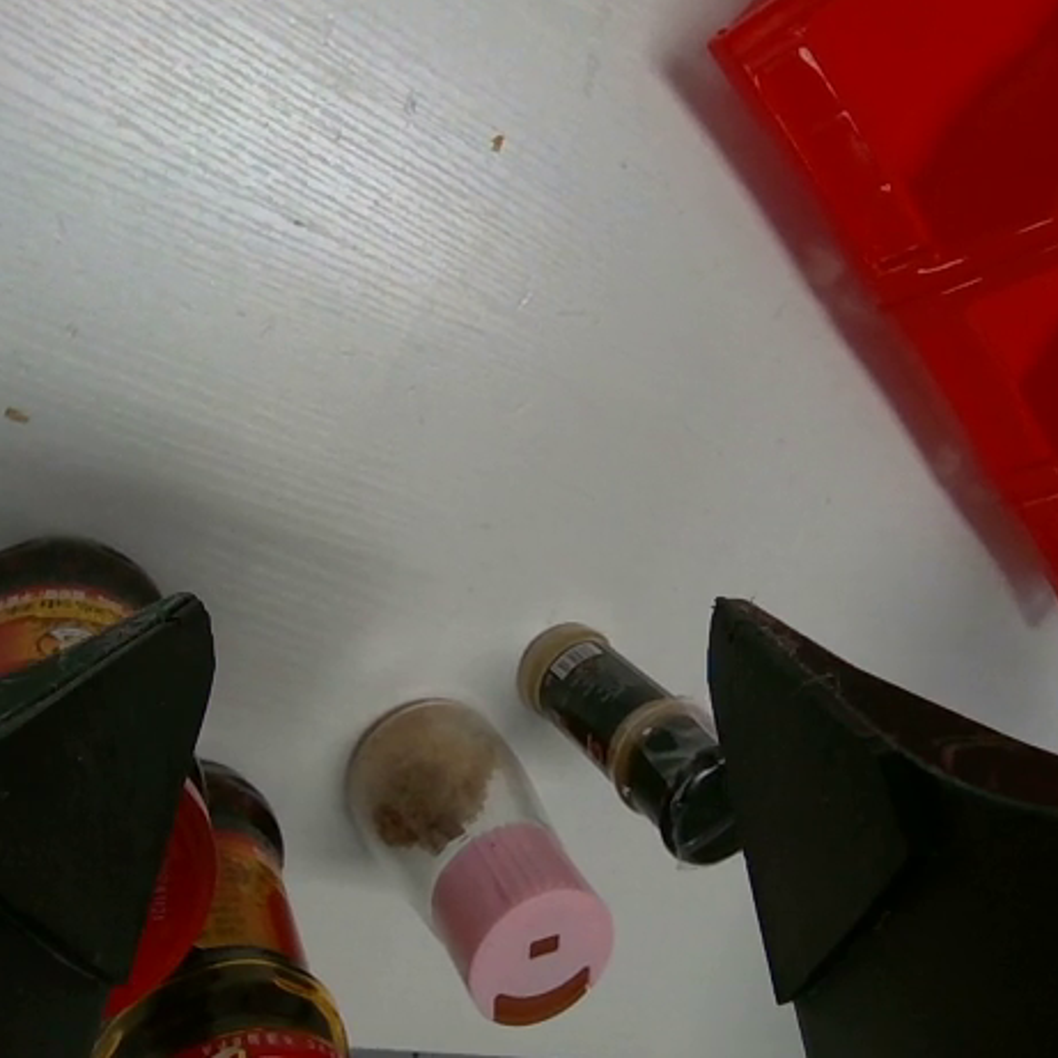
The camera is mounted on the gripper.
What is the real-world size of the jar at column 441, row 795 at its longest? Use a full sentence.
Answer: The physical length of the jar at column 441, row 795 comes to roughly 118 millimeters.
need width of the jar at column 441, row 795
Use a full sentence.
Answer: A grasp on the jar at column 441, row 795 requires a jaw opening of about 49 millimeters.
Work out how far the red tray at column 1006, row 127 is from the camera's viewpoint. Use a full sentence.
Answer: The red tray at column 1006, row 127 sits 339 millimeters from the camera.
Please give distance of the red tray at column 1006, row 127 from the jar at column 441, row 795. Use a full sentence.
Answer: The 3D distance between the red tray at column 1006, row 127 and the jar at column 441, row 795 comes to 323 millimeters.
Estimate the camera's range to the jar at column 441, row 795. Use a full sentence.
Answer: The distance from the camera to the jar at column 441, row 795 is 298 millimeters.
